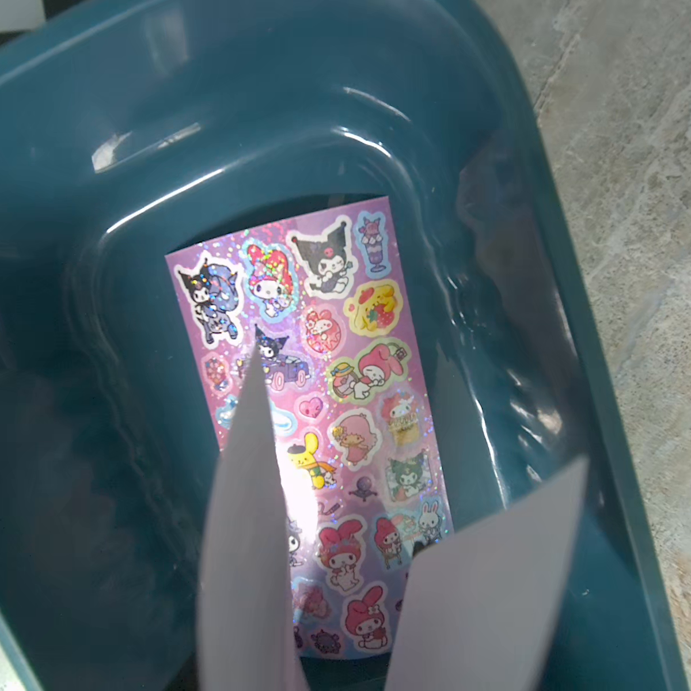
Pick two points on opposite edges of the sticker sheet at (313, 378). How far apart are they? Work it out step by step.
Real size ≈ 17.4 cm
Edges: (275, 222), (380, 654)
Size in the image = √((380 - 275)² + (654 - 222)²) = 445 px
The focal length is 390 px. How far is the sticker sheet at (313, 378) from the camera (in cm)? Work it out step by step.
Depth = focal length · real size / size in the image = 390 · 17.4 / 445 = 15.2 cm
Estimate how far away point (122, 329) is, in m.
0.148
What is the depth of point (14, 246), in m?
0.115
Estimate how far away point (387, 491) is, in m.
0.156
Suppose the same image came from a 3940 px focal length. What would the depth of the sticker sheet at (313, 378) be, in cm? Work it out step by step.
Depth = focal length · real size / size in the image = 3940 · 17.4 / 445 = 154.1 cm
